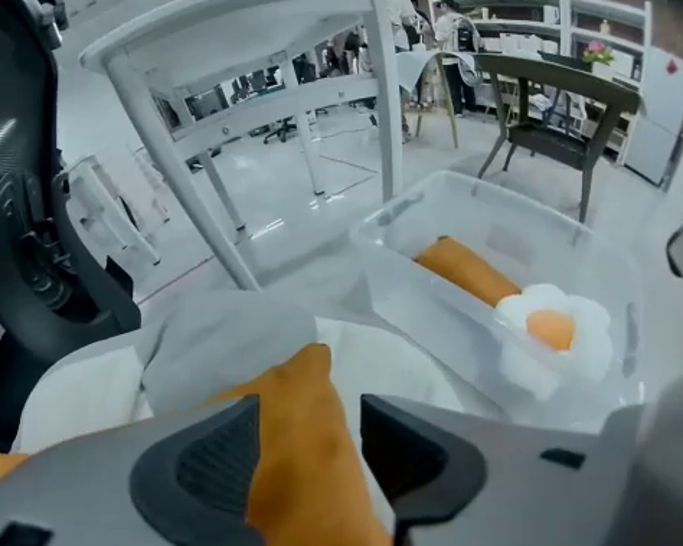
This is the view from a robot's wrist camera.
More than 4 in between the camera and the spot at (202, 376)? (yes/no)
yes
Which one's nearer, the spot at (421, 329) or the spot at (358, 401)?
the spot at (358, 401)
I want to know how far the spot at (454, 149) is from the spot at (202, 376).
about 82.2 in
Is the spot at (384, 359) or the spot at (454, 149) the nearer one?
the spot at (384, 359)
